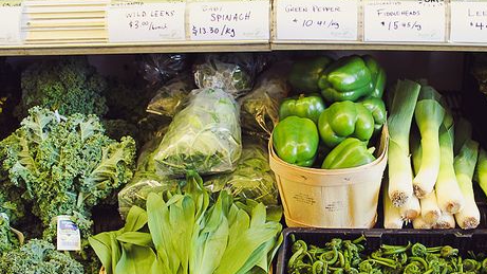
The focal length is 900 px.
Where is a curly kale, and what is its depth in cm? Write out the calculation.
Position in the image: (63, 88)
Opposite edges: (21, 84), (105, 91)
Span in the image = sqrt((105 - 21)^2 + (91 - 84)^2) = 84 px
True span ≈ 13.9 cm
Distance from the camera = focal length * true span / span in the image = 900 * 13.9 / 84 = 148.9 cm
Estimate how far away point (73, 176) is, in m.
1.36
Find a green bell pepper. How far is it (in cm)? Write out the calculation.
Position in the image: (345, 123)
Opposite edges: (318, 127), (372, 119)
Span in the image = sqrt((372 - 318)^2 + (127 - 119)^2) = 55 px
True span ≈ 8.5 cm
Distance from the camera = focal length * true span / span in the image = 900 * 8.5 / 55 = 139.1 cm
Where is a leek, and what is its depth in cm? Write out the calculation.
Position in the image: (400, 142)
Opposite edges: (398, 206), (405, 79)
Span in the image = sqrt((405 - 398)^2 + (206 - 79)^2) = 127 px
True span ≈ 21.1 cm
Distance from the camera = focal length * true span / span in the image = 900 * 21.1 / 127 = 149.5 cm
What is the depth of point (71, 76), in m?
1.49
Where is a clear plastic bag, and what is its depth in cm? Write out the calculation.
Position in the image: (202, 137)
Opposite edges: (168, 176), (233, 98)
Span in the image = sqrt((233 - 168)^2 + (176 - 98)^2) = 102 px
True span ≈ 16.0 cm
Distance from the camera = focal length * true span / span in the image = 900 * 16.0 / 102 = 141.2 cm
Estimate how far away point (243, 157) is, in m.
1.50
